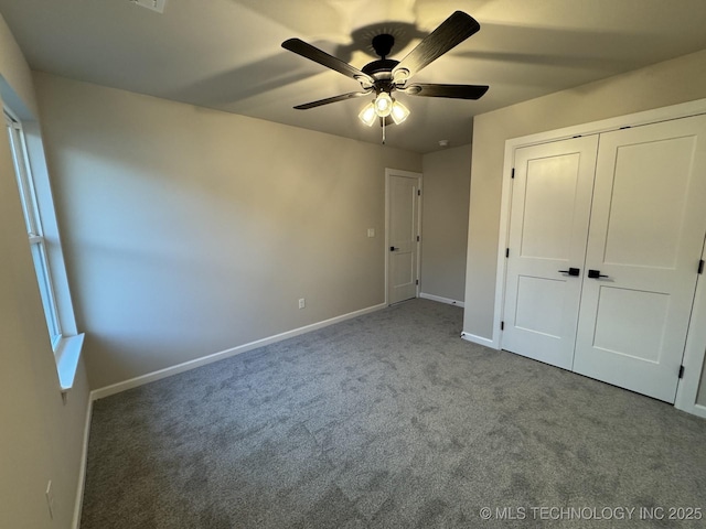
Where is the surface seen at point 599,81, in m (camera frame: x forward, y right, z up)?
(2.23, 1.92, 1.43)

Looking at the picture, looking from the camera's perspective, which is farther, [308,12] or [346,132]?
[346,132]

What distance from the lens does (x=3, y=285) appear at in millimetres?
993

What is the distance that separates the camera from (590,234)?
240cm

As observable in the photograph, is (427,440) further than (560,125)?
No

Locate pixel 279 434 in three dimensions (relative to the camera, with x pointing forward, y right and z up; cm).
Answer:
(193, -49, -115)

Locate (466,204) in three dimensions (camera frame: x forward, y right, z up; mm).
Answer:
(4320, 1707, 908)

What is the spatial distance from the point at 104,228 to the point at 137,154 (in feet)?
2.14

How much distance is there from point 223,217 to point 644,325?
12.2 feet

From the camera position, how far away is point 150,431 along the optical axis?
1968mm

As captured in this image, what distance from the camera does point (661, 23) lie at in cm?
155

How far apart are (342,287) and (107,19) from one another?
3.14 meters

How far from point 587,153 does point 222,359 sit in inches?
150

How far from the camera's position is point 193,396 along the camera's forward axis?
2.36 meters

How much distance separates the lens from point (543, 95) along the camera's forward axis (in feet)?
8.17

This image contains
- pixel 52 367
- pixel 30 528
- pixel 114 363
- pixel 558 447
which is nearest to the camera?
pixel 30 528

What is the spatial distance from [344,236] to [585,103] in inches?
106

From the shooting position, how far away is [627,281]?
7.43ft

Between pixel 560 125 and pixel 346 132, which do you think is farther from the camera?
pixel 346 132

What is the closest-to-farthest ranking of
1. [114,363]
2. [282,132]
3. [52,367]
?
[52,367], [114,363], [282,132]

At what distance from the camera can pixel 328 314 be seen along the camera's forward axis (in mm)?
3828

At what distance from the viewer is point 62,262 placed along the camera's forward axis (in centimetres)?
210

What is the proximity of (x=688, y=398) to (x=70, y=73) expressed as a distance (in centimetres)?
496
